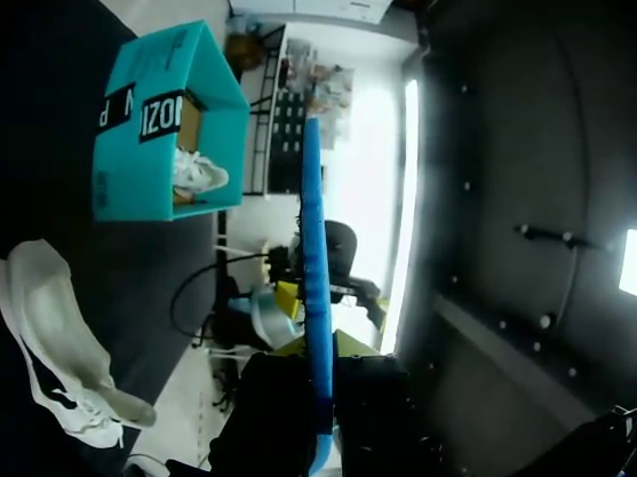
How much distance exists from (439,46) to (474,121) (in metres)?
1.270

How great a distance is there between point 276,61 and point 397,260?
10.732ft

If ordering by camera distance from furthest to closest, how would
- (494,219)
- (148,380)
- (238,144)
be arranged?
(494,219) → (238,144) → (148,380)

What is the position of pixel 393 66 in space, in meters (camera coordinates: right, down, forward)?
(1.152, -2.719, 2.974)

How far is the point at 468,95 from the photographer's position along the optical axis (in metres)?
2.463

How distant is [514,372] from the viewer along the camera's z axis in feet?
4.381

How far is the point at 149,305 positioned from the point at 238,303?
6.147 feet

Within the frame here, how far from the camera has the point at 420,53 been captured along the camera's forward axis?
98.24 inches

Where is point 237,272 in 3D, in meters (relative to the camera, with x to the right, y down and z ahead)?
(-1.112, 0.466, 3.155)

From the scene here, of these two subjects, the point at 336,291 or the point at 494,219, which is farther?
the point at 494,219

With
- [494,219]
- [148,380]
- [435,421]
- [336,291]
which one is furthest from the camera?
[435,421]

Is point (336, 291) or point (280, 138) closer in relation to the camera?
point (336, 291)

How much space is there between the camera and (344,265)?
1.063 ft

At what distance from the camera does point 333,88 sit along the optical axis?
2889 millimetres

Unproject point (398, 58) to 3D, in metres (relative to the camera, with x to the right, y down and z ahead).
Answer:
(1.194, -2.788, 2.823)

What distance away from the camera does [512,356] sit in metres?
1.418

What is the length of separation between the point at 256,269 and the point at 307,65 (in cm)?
288.1

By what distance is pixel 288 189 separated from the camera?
2.681 metres

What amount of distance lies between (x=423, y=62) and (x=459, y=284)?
3.202 meters

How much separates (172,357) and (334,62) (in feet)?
12.254

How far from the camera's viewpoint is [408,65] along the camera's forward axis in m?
2.838

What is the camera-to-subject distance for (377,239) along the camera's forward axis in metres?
3.364
